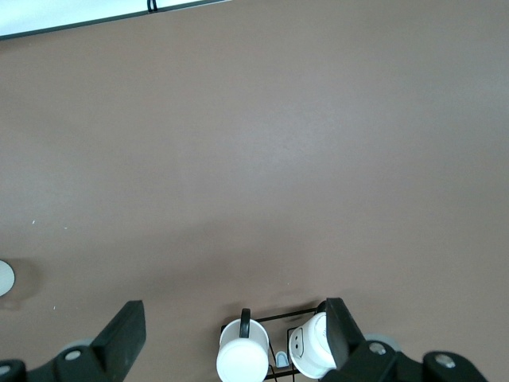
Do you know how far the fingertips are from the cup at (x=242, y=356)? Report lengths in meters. 0.407
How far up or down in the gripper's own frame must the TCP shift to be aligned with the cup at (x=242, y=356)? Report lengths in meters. down: 0.252
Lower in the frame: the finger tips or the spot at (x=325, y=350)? the spot at (x=325, y=350)
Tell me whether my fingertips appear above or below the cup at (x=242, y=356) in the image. above
